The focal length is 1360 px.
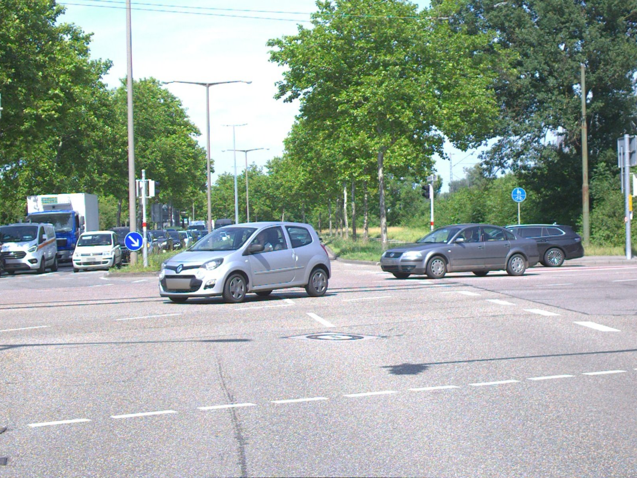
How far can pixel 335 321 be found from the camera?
1968 cm

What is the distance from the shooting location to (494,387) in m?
12.1

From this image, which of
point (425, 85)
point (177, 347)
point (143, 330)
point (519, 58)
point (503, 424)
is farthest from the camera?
point (519, 58)

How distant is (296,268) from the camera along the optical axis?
2582 centimetres

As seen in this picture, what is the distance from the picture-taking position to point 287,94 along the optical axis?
60052mm

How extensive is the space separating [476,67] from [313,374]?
46375mm

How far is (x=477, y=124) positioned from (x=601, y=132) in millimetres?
13133

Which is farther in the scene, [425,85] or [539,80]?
[539,80]

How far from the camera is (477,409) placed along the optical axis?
10.7 m

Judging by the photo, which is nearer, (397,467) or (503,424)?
(397,467)

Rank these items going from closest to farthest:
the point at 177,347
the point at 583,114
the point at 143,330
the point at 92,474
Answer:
the point at 92,474 → the point at 177,347 → the point at 143,330 → the point at 583,114

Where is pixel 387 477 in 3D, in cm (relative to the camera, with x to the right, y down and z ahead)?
(41, 138, 796)

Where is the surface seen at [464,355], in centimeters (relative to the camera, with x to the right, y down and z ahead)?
(158, 126, 1482)

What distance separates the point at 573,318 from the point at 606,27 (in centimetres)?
4448

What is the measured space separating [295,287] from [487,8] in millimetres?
45900

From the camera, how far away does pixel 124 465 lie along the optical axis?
27.7 ft

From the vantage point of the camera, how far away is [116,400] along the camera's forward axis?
1120cm

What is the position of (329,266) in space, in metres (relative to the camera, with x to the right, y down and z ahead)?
(0.21, 0.54, 26.69)

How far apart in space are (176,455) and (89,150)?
70.8 meters

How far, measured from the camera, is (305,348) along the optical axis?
612 inches

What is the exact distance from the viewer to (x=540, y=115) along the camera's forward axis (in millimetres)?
69916

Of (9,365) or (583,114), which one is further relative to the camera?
(583,114)

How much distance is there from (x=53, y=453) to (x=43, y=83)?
42333 millimetres
